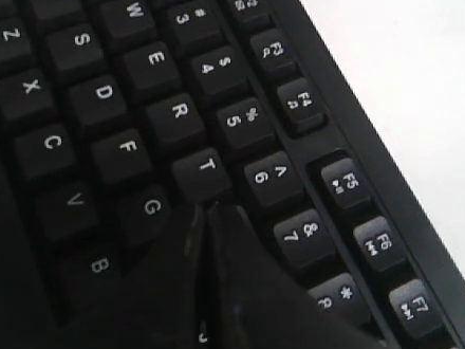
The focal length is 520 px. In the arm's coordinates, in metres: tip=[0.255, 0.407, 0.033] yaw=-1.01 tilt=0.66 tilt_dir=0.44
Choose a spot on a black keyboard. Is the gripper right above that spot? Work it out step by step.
Black keyboard: at (89, 61)
Going straight down, the gripper lands at: (194, 270)
Offset right in the image ≈ -0.033 m
Offset up in the image ≈ 0.061 m
Image right, in the arm's axes = (cos(yaw), sin(yaw)) = (cos(-1.01), sin(-1.01)) = (0.532, -0.847)
Image up, in the arm's axes = (-sin(yaw), cos(yaw)) = (0.847, 0.532)
Move = offset right · image right + offset up · image up = -0.033 · (0.532, -0.847) + 0.061 · (0.847, 0.532) = (0.034, 0.060) m
Goal = tip + move = (0.255, 0.407) + (0.034, 0.060) = (0.289, 0.467) m
Distance to move = √(0.034² + 0.060²) = 0.069 m
Lined up (within 0.02 m)? 0.069 ≥ 0.02, so no
